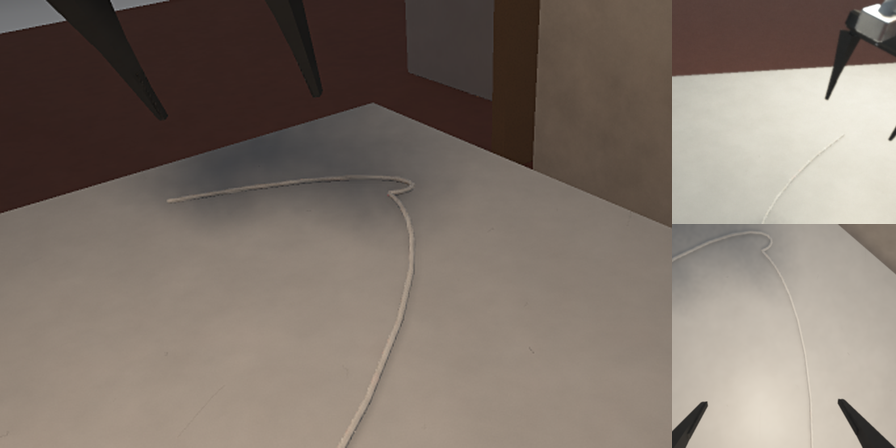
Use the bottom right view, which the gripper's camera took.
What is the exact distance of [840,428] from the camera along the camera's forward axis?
1.083 feet

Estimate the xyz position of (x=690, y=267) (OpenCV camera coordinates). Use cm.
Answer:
(-14.2, -10.4, 26.3)

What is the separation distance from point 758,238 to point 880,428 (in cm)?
41.2

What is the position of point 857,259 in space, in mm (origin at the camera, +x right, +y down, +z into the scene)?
(136, -143, 338)

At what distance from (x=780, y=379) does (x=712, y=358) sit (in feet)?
0.385

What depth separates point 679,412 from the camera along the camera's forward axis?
26.0 centimetres

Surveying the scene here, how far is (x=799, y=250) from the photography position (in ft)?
1.012

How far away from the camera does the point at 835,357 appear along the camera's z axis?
0.327 meters

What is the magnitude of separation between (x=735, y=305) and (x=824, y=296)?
156 millimetres

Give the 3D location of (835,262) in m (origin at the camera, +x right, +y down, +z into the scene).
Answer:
(0.091, -0.133, 0.326)

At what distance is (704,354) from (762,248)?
194mm

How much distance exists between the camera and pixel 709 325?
0.887 ft

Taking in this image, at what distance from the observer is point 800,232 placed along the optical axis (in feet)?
1.012

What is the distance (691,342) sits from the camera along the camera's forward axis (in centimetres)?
26.4

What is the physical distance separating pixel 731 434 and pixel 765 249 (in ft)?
0.993

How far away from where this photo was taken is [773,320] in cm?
29.7

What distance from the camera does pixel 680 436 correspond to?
0.338ft
